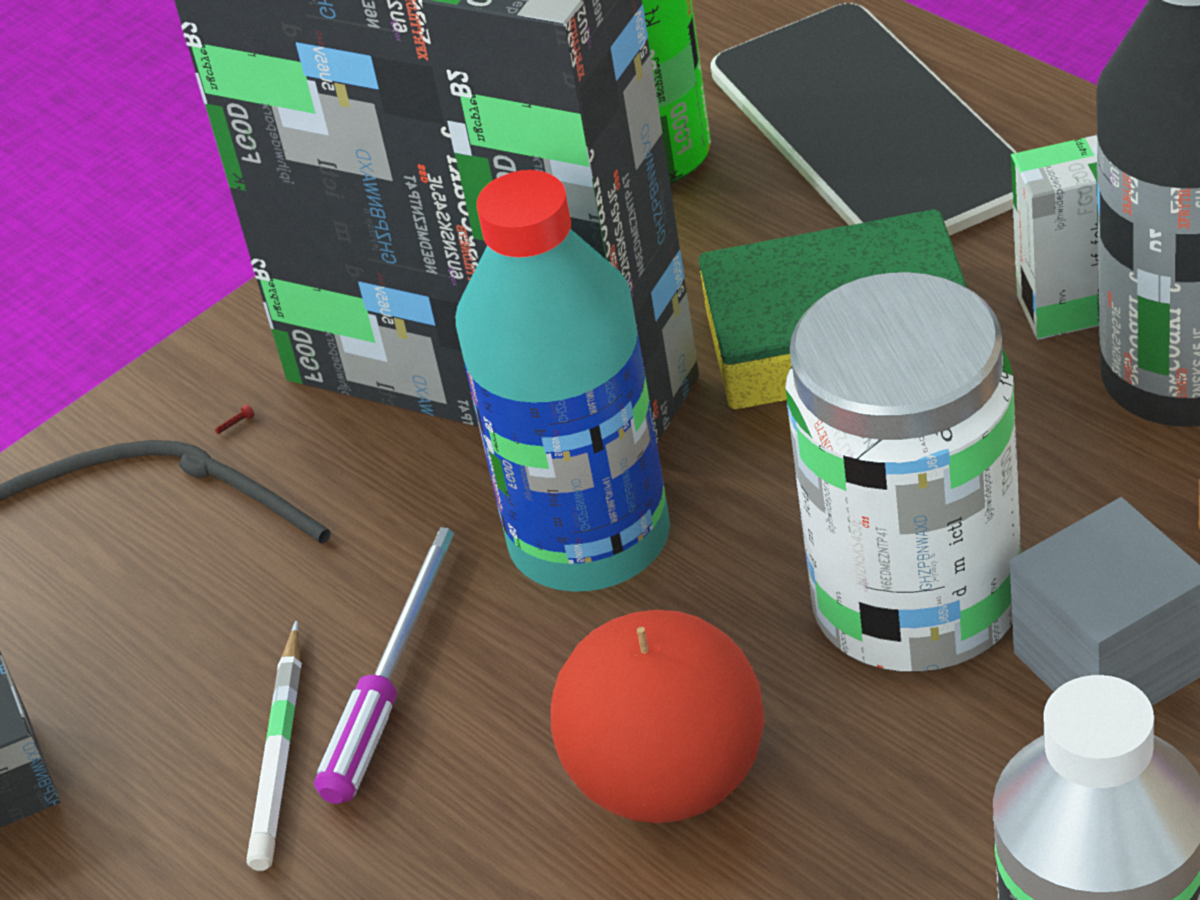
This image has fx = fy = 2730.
How far into the scene is the jar at (905, 469), counting from the camera (inches)? Tell me briefly.
=> 34.5 inches from the camera.
From the pencil at (275, 756), how far is the spot at pixel (670, 770) (inches)? Tell me briefly.
=> Around 6.1 inches, point to point.
Distance of the bottle at (1098, 804) from the lens (inches)? Tell me briefly.
=> About 30.0 inches from the camera.
Do you think the spot at pixel (969, 380) or the spot at pixel (411, 410) is closer to the camera? Answer in a sentence.
=> The spot at pixel (969, 380) is nearer the lens.
What depth would a depth sensor at the camera report for the pencil at (275, 756) (inches)? Tell me briefly.
=> Around 37.6 inches.
From the camera's point of view, is the cube at (1108, 604) more than 50 inches away?
=> No.
